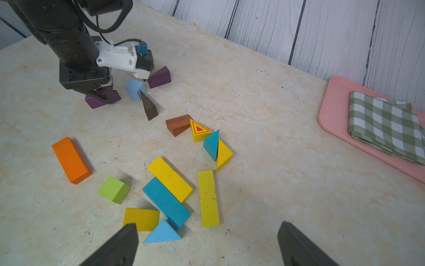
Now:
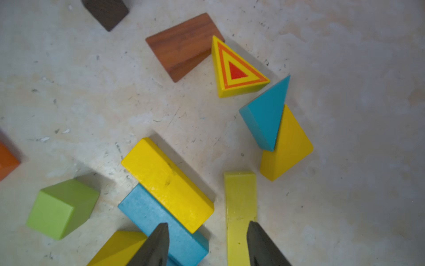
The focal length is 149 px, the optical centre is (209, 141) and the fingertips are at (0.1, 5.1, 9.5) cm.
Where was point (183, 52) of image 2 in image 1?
[179, 124]
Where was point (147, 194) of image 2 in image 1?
[158, 181]
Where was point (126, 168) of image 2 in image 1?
[149, 171]
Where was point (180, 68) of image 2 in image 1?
[177, 129]
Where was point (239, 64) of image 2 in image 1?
[199, 126]
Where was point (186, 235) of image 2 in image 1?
[177, 203]
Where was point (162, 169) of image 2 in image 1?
[167, 169]
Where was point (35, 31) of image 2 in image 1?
[118, 121]
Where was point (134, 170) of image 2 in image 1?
[153, 170]
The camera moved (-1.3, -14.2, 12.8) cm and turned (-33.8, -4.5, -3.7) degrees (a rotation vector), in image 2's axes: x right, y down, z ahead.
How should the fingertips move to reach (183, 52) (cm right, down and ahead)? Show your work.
In image 1: (179, 124)
Lens distortion: small
With the camera's turn undone = (179, 124) rotated by (33.8, 4.5, 3.7) degrees = (189, 13)
Parallax in y = 13 - 52 = -39 px
Pixels from centre = 13 - 141 = -128 px
Depth = (focal length * move down - pixels from centre * move ahead) / parallax = (149 * (-14.2) - (-128) * 12.8) / (-39) = (-2115.8 - (-1638.4)) / (-39) = -477.4 / (-39) = 12.2 cm
Right of the camera ~ -2.2 cm
Down from the camera ~ -6.8 cm
Offset = (right, down, depth) - fingertips = (-2.2, -6.8, 12.2) - (0.1, 5.1, 9.5) = (-2.3, -11.9, 2.7) cm
Between the fingers? no
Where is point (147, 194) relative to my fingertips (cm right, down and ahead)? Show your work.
In image 1: (158, 181)
Lens distortion: small
With the camera's turn undone = (158, 181) rotated by (33.8, 4.5, 3.7) degrees = (170, 87)
Parallax in y = 87 - 194 = -107 px
Pixels from centre = 87 - 141 = -54 px
Depth = (focal length * move down - pixels from centre * move ahead) / parallax = (149 * (-14.2) - (-54) * 12.8) / (-107) = (-2115.8 - (-691.2)) / (-107) = -1424.6 / (-107) = 13.3 cm
Right of the camera ~ -5.6 cm
Down from the camera ~ 4.4 cm
Offset = (right, down, depth) - fingertips = (-5.6, 4.4, 13.3) - (0.1, 5.1, 9.5) = (-5.7, -0.7, 3.8) cm
Between the fingers? no
